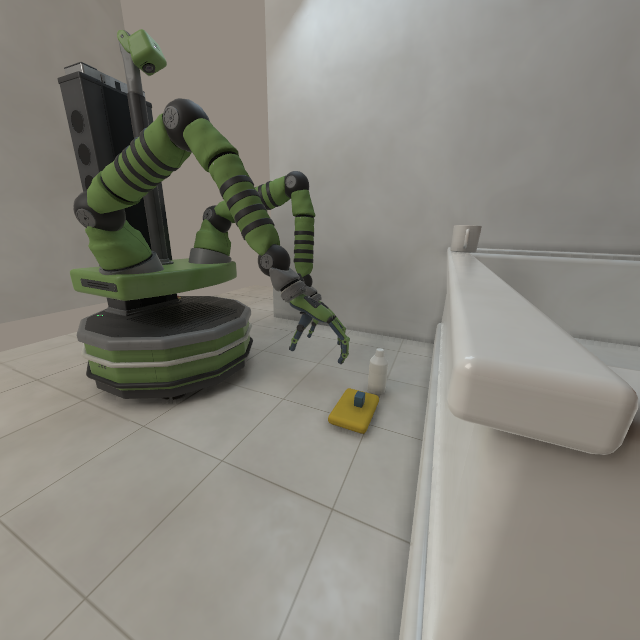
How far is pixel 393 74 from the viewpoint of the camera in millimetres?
1300

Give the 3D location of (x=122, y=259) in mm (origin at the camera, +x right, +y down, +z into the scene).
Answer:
(-597, -183, 826)

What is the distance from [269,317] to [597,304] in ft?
5.681

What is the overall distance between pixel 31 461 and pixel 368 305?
1490 millimetres

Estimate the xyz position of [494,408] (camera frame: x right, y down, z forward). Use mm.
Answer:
(89, 45, 139)

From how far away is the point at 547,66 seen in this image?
1.090 m

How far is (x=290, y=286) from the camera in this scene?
63.2 cm

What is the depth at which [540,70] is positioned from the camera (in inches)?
43.34

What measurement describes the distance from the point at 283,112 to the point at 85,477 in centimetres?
183.8

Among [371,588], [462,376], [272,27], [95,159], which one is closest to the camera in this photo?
[462,376]

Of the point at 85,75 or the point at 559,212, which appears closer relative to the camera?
the point at 85,75

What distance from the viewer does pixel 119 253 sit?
816 millimetres

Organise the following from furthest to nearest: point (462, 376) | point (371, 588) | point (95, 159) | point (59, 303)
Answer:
point (59, 303) → point (95, 159) → point (371, 588) → point (462, 376)

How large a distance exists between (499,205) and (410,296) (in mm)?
583

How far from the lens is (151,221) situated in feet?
3.374

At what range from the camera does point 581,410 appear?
0.124 metres

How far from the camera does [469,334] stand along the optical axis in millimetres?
174

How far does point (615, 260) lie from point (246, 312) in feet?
4.974

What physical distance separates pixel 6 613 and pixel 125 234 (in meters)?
0.844

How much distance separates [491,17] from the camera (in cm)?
111.6

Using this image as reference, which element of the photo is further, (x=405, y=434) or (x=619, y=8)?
(x=619, y=8)

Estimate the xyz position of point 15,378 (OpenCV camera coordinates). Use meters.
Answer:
(-1.236, 0.237, 1.110)

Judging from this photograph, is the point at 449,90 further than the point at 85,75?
Yes
